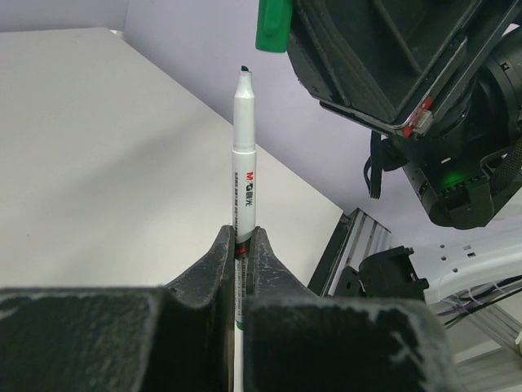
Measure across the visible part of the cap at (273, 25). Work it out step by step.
Actual size ≈ 1.1 cm
Edges: (257, 24), (289, 27)
Size in pixels = √((289 − 257)² + (27 − 24)²) = 32 px
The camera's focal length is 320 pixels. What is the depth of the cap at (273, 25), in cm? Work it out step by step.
Depth = focal length × actual size / size in pixels = 320 × 1.1 / 32 = 11.0 cm
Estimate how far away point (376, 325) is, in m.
0.033
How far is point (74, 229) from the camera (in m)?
0.392
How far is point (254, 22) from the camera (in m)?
0.634
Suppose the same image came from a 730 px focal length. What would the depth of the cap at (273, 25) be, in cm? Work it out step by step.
Depth = focal length × actual size / size in pixels = 730 × 1.1 / 32 = 25.1 cm
